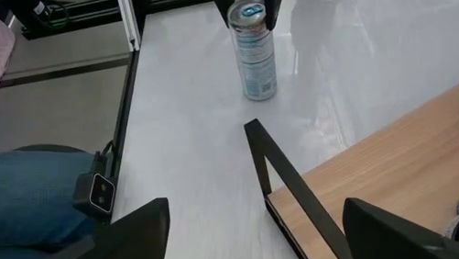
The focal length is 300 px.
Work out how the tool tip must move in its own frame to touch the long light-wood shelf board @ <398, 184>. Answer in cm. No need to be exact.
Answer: Right by 16 cm; down by 7 cm; forward by 18 cm
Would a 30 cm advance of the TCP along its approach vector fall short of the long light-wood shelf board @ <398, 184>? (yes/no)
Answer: No
